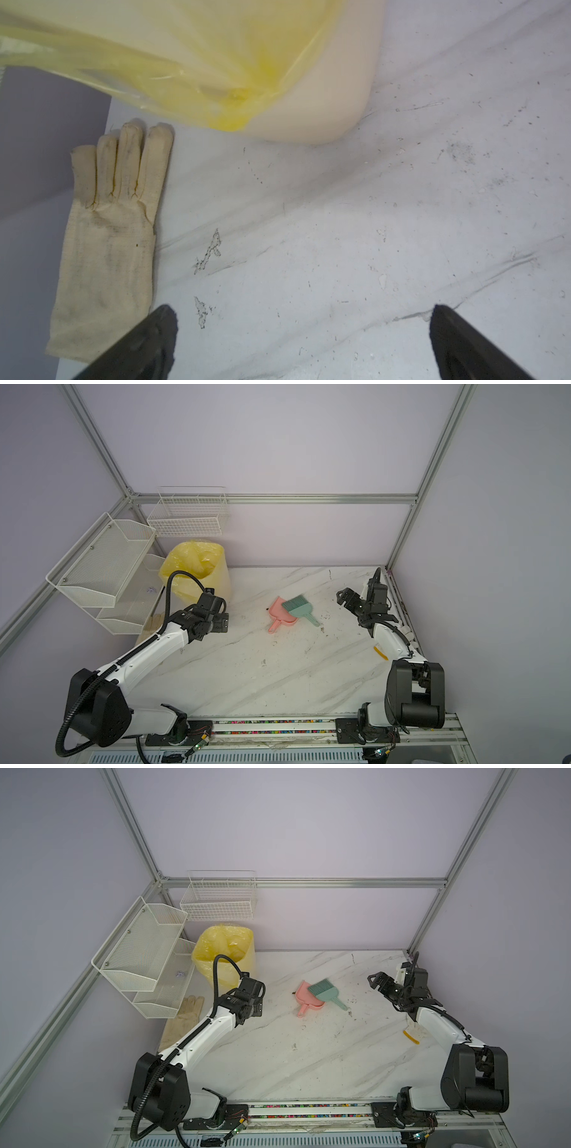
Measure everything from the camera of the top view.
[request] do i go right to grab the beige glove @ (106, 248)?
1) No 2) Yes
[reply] 1
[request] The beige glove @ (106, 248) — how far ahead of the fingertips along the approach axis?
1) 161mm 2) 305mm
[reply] 1
